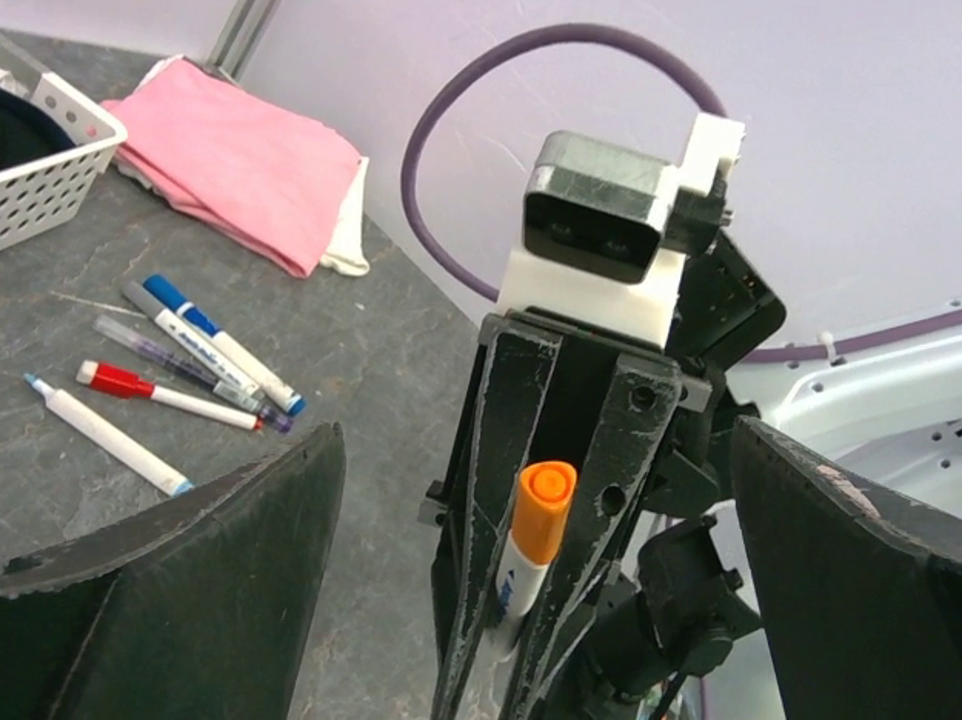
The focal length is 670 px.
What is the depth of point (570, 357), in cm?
21.4
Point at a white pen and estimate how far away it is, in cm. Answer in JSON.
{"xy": [177, 328], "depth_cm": 46.5}
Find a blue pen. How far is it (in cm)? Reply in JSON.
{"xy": [160, 288], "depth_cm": 47.6}
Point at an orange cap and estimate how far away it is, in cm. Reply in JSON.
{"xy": [545, 490], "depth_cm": 14.1}
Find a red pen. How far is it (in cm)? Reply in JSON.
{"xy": [119, 382], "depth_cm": 40.2}
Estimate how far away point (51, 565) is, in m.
0.073
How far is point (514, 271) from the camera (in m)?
0.224
